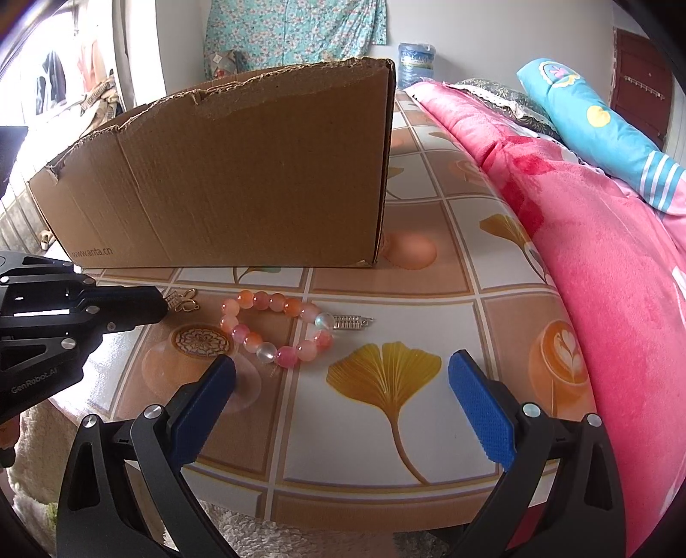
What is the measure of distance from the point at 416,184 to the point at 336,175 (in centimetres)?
13.2

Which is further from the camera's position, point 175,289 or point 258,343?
point 175,289

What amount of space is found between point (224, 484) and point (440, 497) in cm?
8.8

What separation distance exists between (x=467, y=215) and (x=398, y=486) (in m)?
0.179

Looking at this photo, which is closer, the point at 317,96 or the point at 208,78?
the point at 317,96

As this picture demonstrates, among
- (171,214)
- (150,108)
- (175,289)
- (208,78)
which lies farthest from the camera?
(208,78)

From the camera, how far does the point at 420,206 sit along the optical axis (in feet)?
0.637

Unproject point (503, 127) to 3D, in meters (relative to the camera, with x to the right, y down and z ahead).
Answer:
(0.239, -0.228, 0.281)

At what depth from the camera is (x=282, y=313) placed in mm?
137

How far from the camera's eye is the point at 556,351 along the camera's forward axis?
101 mm

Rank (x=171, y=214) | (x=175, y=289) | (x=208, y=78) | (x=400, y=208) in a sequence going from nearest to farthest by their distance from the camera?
(x=171, y=214) < (x=175, y=289) < (x=400, y=208) < (x=208, y=78)

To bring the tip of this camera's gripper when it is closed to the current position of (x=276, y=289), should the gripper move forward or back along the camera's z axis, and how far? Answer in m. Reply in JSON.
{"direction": "forward", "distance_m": 0.020}

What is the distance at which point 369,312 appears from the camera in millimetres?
137

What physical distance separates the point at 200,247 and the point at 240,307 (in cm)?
4.9

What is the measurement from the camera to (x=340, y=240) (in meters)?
0.143

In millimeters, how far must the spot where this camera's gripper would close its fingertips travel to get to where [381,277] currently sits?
52

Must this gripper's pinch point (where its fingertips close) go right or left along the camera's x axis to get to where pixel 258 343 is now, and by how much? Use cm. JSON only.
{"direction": "left", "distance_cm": 4.0}

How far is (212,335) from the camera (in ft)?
0.422

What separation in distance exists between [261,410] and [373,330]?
0.216 feet

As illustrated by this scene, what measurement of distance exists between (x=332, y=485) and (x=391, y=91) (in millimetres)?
156

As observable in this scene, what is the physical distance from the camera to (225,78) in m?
0.227

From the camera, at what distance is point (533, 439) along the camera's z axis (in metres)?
0.049

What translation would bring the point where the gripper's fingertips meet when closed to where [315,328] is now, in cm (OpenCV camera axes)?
(-1.3, -1.4, 0.1)

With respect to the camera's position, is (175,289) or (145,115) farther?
(175,289)

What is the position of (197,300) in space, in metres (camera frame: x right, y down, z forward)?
(-0.087, 0.010, 0.145)

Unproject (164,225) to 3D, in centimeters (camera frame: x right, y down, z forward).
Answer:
(-10.8, -3.6, 13.4)

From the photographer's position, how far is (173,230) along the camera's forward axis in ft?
0.450
